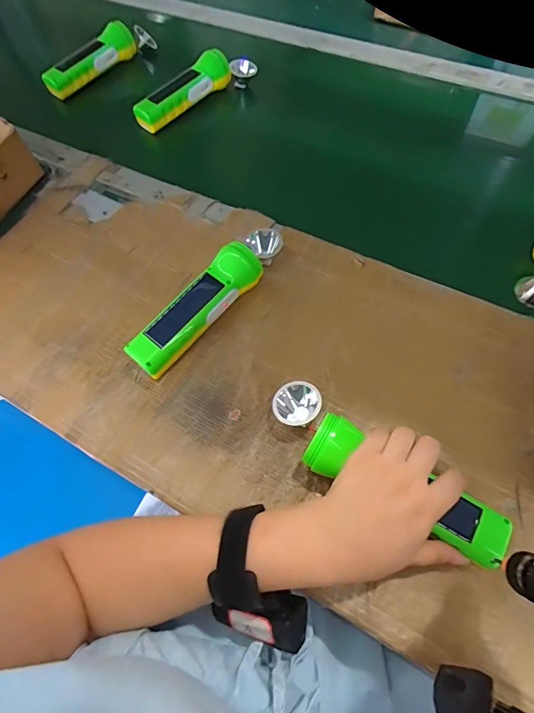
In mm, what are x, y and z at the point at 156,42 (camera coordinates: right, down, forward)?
(-199, -566, 707)

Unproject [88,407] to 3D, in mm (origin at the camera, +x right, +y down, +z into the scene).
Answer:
(-178, 51, 392)

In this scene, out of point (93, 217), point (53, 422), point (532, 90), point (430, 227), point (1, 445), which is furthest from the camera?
point (1, 445)

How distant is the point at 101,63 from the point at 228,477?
72.1 cm

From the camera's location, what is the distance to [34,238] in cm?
50.6

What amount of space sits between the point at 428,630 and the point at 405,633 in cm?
1.8

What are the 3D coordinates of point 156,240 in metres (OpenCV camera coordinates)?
(-0.138, -0.144, 0.490)

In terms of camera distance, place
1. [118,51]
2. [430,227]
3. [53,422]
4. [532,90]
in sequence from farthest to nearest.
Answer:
1. [430,227]
2. [118,51]
3. [532,90]
4. [53,422]

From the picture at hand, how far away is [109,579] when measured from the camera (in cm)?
28.3

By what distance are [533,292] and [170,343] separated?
0.39 m

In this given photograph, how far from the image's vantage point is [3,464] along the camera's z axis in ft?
3.92

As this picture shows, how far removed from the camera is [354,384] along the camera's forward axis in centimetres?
39.7

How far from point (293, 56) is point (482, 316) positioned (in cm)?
55.3

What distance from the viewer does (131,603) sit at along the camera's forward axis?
0.28m

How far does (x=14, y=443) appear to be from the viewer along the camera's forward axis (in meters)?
1.20

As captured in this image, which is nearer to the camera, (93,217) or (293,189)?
(93,217)

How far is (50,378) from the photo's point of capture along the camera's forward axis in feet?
1.35

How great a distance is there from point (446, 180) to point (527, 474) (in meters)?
0.71

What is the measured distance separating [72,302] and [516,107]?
2.771 ft

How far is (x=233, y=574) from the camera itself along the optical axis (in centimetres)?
27.5

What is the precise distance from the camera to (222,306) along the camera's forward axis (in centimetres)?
41.5

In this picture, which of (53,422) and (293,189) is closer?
(53,422)

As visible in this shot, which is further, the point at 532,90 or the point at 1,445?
the point at 1,445
